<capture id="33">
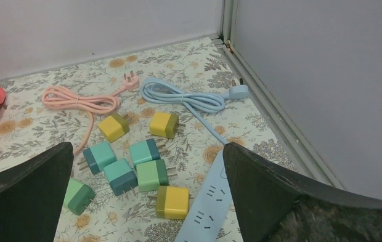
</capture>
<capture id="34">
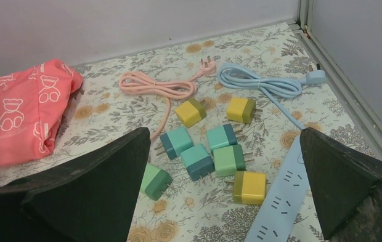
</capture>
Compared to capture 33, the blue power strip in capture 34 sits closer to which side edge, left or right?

Right

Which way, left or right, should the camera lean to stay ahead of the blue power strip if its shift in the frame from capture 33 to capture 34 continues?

Right

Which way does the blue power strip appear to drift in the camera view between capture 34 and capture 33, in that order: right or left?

Left

